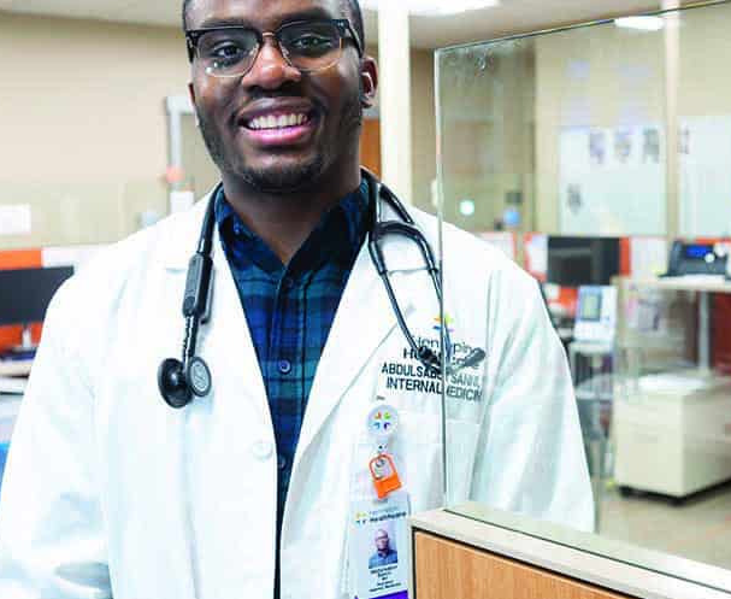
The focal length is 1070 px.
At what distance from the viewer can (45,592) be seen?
1.15 m

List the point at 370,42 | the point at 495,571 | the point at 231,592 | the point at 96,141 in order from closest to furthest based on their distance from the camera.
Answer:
the point at 495,571 < the point at 231,592 < the point at 370,42 < the point at 96,141

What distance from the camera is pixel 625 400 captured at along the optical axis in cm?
497

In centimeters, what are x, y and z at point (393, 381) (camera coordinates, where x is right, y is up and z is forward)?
(3, -9, 118)

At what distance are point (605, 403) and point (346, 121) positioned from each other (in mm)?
3794

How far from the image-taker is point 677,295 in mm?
5151

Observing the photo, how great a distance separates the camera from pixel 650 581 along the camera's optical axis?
2.34 ft

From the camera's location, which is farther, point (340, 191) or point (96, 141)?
point (96, 141)

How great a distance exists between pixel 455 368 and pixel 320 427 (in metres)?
0.16

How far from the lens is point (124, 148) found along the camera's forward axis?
6.89 meters

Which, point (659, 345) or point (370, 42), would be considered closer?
point (370, 42)

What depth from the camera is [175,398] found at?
1146 millimetres

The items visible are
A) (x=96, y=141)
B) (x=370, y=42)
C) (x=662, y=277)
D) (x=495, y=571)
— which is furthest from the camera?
(x=96, y=141)

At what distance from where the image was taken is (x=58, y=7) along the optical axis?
6.29 m

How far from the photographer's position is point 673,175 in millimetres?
5348

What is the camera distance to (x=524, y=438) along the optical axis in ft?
3.73

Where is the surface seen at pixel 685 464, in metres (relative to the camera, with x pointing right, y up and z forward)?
(1.40, -0.72, 4.66)

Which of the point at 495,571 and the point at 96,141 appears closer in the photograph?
the point at 495,571

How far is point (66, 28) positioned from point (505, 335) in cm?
609

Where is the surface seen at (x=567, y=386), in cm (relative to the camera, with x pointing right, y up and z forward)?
(23, -10, 122)

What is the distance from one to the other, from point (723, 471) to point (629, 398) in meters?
0.53

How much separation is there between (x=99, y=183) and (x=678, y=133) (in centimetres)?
320

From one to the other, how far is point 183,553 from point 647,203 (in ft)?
14.5
